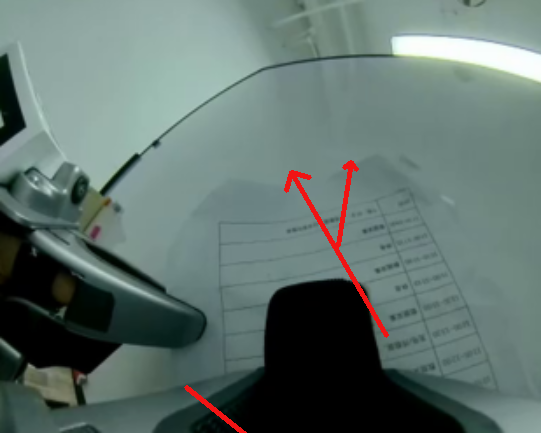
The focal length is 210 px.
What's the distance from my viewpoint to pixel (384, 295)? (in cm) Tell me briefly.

Approximately 10.5 centimetres.

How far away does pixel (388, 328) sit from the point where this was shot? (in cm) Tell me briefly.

Roughly 9.2 centimetres from the viewpoint.

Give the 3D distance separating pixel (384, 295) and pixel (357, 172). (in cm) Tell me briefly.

About 12.3 centimetres apart.

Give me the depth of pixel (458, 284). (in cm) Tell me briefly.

Maybe 8.8 centimetres.

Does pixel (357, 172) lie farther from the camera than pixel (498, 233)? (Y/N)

Y

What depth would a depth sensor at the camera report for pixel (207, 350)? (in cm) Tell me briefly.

Maybe 13.2 centimetres.

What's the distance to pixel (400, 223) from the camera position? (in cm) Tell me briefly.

13.4 centimetres or so.

